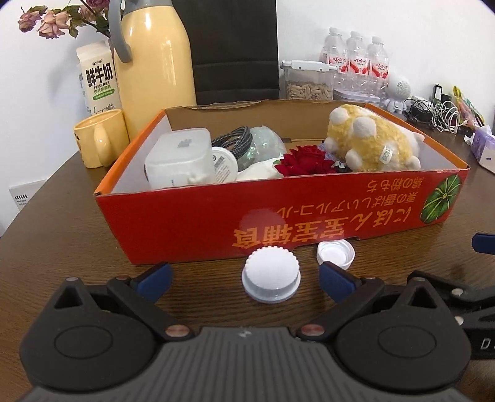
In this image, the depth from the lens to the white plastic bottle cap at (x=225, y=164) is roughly 8 in.
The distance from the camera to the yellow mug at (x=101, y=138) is 11 in.
